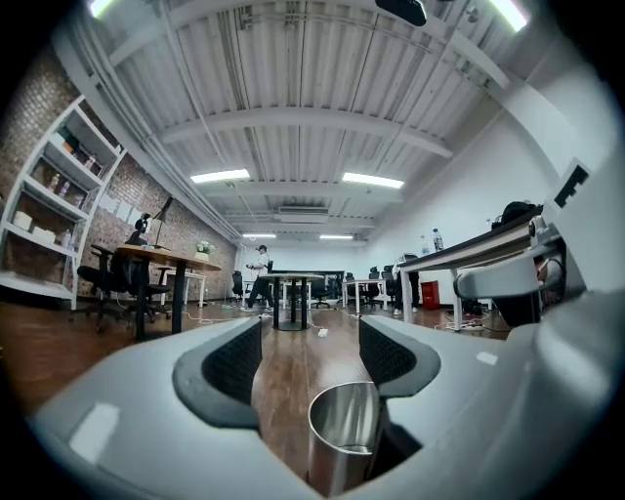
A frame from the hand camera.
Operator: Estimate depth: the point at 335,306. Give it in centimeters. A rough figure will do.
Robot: ~464 centimeters
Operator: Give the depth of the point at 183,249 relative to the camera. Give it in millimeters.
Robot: ~2982 millimeters
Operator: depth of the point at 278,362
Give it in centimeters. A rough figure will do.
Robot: ~90 centimeters
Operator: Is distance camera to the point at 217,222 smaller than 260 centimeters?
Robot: no
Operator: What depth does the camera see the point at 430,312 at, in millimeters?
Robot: ~2136 millimeters
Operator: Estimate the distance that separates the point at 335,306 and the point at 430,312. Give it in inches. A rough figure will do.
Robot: ~116 inches
